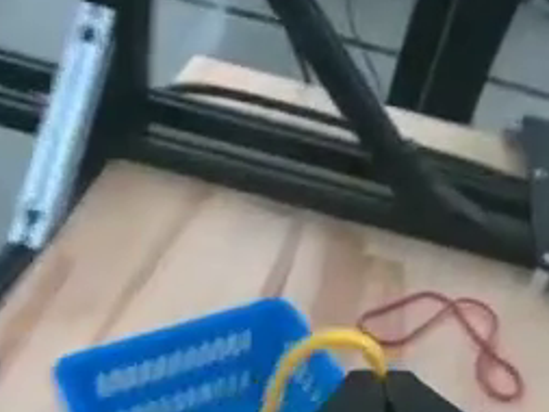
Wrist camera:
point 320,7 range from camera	43.0 centimeters
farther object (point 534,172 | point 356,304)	point 534,172
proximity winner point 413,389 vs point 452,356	point 413,389
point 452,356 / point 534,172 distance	20.2 centimeters
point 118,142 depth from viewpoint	50.2 centimeters
